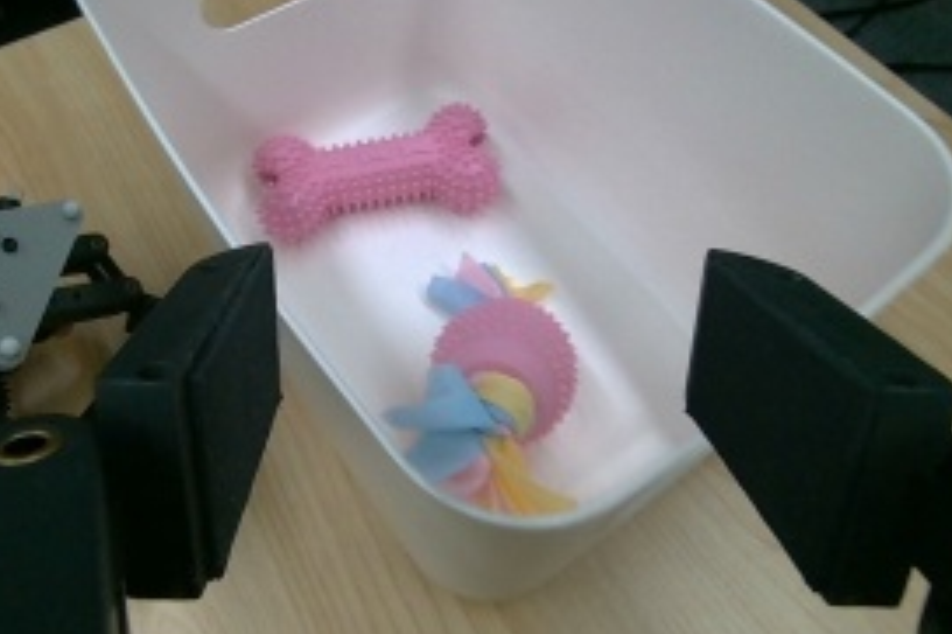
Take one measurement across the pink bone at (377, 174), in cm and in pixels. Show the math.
True size ~ 11.2 cm
Opposite edges: (253, 198), (491, 153)
Size in pixels = sqrt((491 - 253)**2 + (198 - 153)**2) = 242 px
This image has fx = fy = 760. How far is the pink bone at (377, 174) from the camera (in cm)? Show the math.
Distance = focal length * true size / size in pixels = 760 * 11.2 / 242 = 35.2 cm
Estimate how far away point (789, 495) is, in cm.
8.4
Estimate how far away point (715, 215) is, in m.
0.30
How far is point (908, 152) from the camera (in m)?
0.22
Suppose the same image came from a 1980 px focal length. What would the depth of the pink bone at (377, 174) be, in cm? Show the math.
Distance = focal length * true size / size in pixels = 1980 * 11.2 / 242 = 91.6 cm
